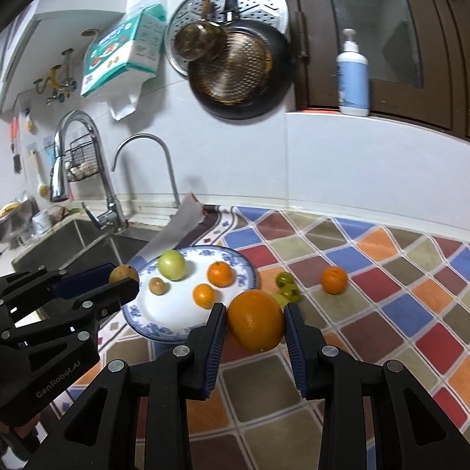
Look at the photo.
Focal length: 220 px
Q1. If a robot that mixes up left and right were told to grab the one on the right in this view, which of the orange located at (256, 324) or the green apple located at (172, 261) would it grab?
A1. the green apple

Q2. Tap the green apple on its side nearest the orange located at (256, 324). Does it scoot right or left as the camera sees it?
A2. left

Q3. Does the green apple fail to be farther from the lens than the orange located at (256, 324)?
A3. no

